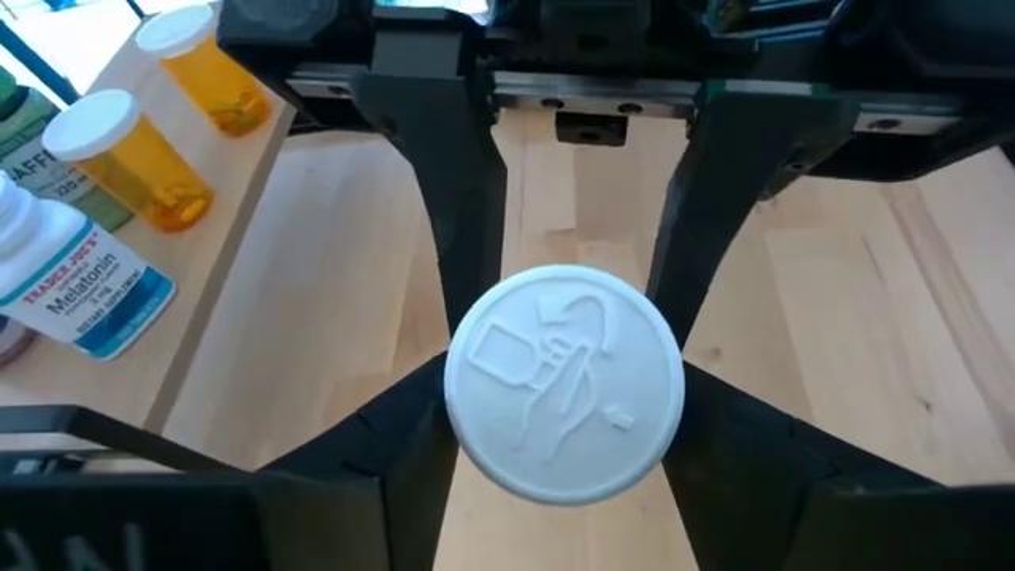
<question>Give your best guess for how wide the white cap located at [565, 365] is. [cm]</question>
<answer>3.9 cm</answer>
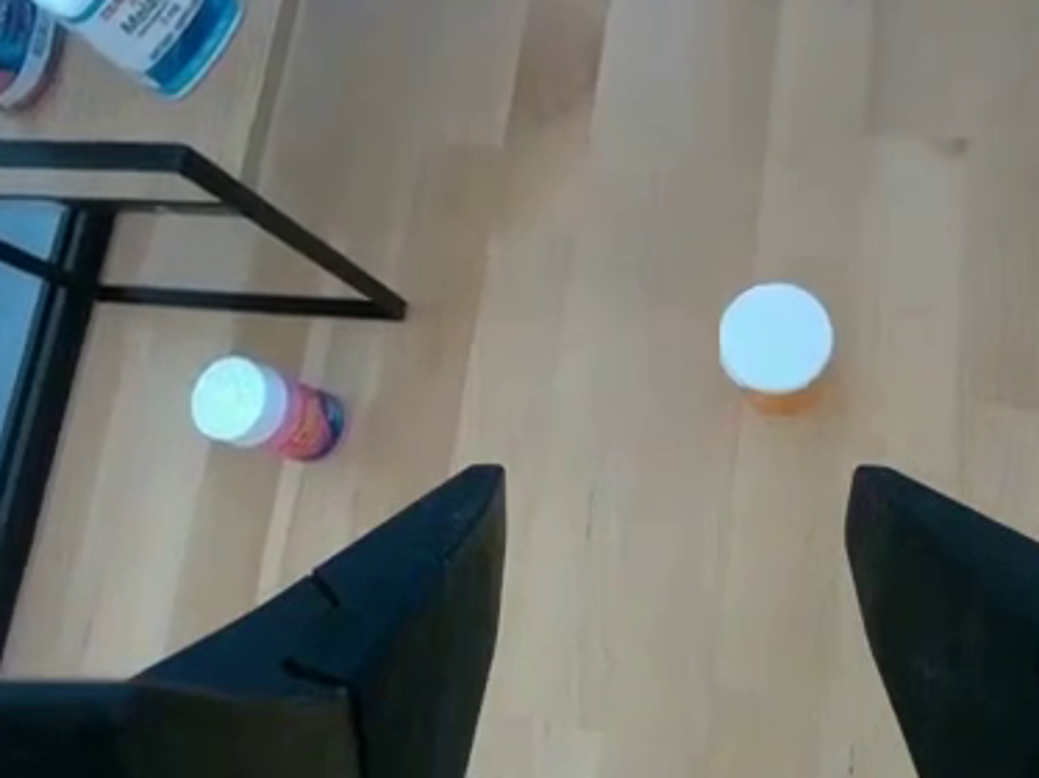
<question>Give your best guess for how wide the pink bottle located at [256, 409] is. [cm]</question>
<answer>3.3 cm</answer>
